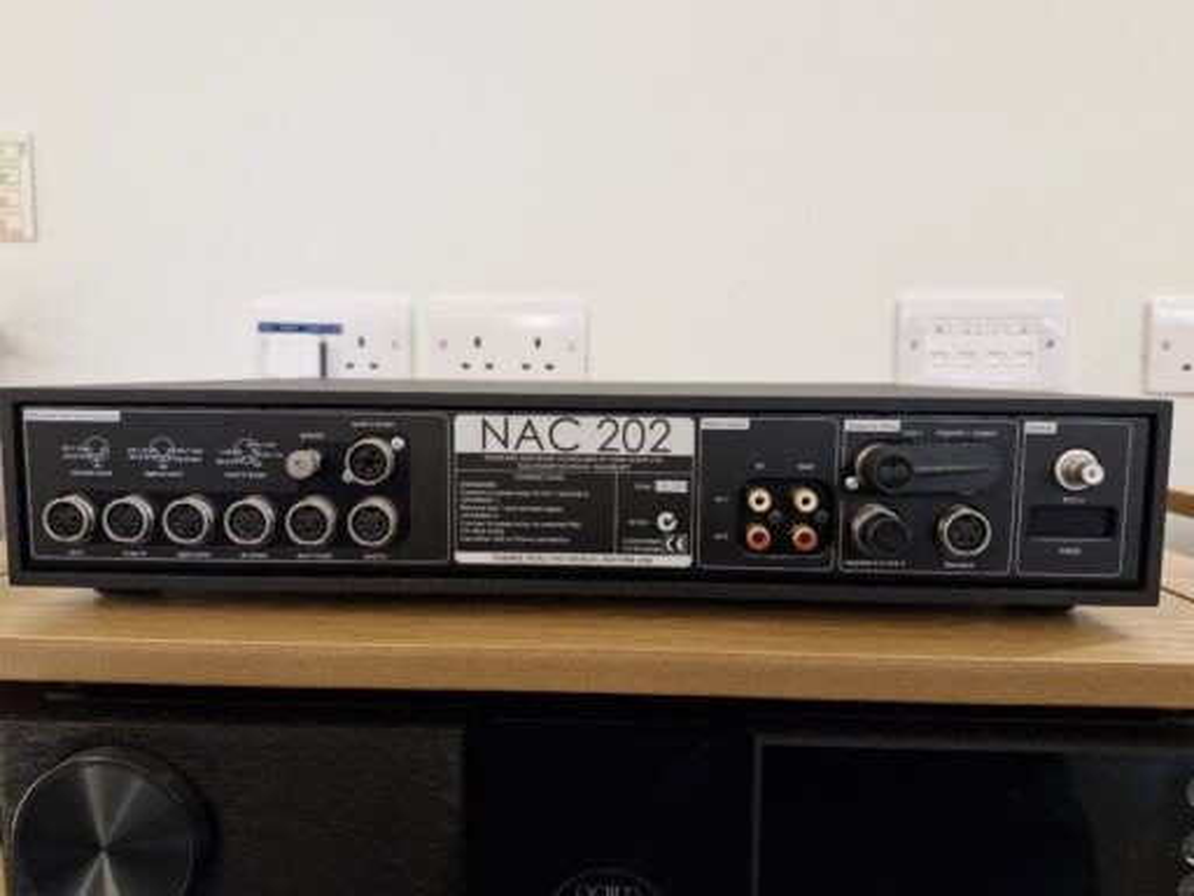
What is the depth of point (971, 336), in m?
0.71
